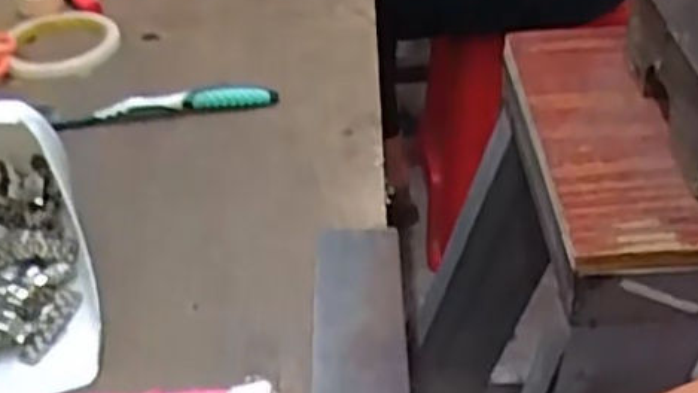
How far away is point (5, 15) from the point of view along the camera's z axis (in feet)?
2.741

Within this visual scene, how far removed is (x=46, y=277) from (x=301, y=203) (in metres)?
0.160

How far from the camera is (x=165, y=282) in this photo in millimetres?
535

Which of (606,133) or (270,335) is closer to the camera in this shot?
(270,335)

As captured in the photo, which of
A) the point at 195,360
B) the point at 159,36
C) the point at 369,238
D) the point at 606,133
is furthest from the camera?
the point at 159,36

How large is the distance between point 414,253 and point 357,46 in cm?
91.6

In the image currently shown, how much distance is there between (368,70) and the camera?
72.6 cm

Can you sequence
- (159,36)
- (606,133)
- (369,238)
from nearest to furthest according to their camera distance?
(369,238)
(606,133)
(159,36)

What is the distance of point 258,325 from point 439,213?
40.93 inches

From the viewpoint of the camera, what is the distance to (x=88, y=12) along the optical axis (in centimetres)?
80.6

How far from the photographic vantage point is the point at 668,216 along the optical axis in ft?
2.014

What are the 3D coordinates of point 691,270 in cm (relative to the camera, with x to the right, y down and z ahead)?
(22.4, 4.8, 60.2)

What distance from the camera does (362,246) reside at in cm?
55.0

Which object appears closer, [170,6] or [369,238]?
[369,238]

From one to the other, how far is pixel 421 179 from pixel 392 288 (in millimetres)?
1101

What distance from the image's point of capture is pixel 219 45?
77.1 centimetres

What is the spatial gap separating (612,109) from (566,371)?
0.211 meters

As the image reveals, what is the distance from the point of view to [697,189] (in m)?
0.623

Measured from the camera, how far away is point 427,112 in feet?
4.693

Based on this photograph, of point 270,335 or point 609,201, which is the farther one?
point 609,201

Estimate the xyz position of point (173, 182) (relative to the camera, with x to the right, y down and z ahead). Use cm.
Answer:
(-11.5, -0.9, 61.1)

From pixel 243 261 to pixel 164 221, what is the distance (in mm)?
64

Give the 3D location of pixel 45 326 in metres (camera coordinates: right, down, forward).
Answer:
(-0.163, 0.070, 0.504)
